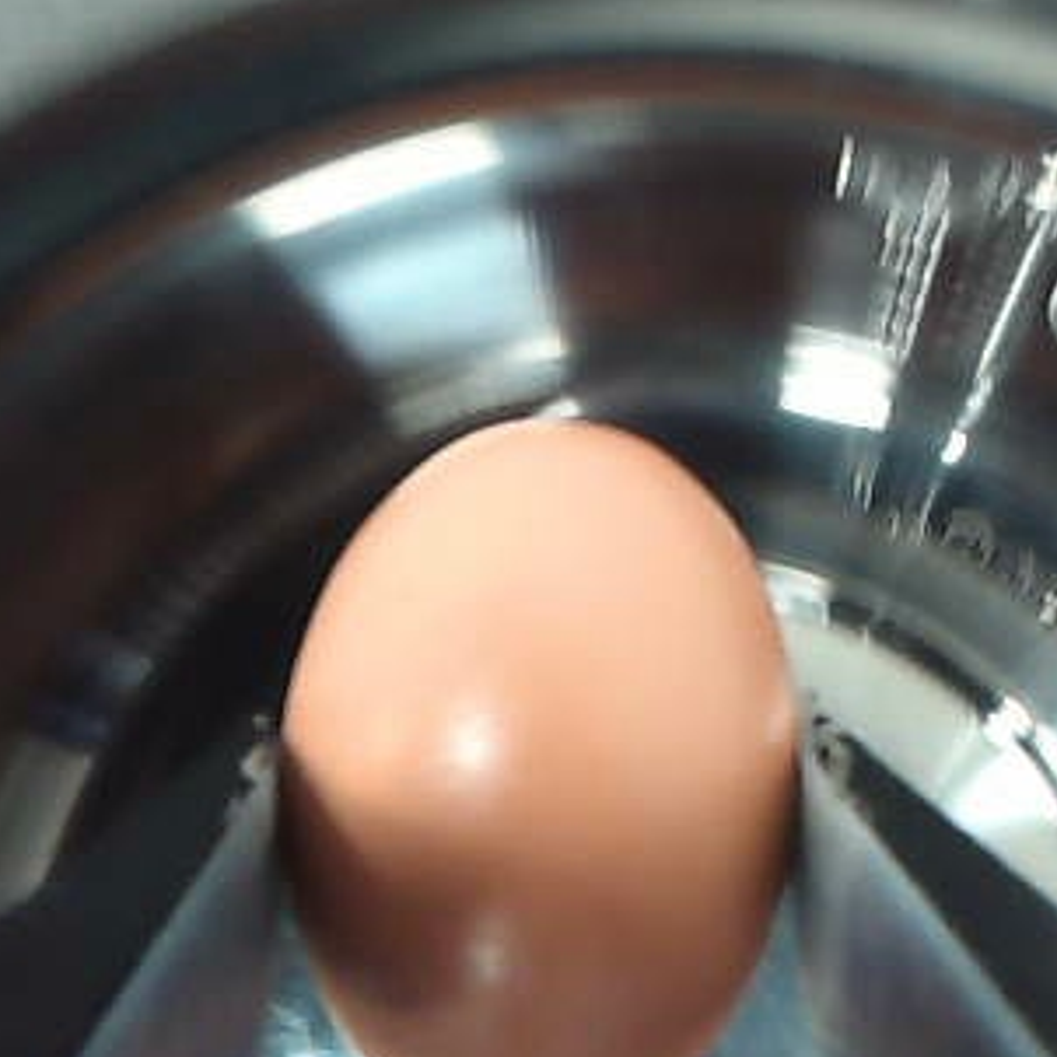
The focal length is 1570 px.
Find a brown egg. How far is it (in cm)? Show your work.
Pixel: (544, 705)
Edges: (285, 782), (792, 782)
Size in the image = 792 - 285 = 507 px
True size ≈ 3.9 cm
Distance from the camera = focal length × true size / size in the image = 1570 × 3.9 / 507 = 12.1 cm
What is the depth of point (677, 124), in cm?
17.5
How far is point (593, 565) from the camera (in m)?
0.119
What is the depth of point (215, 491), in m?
0.214
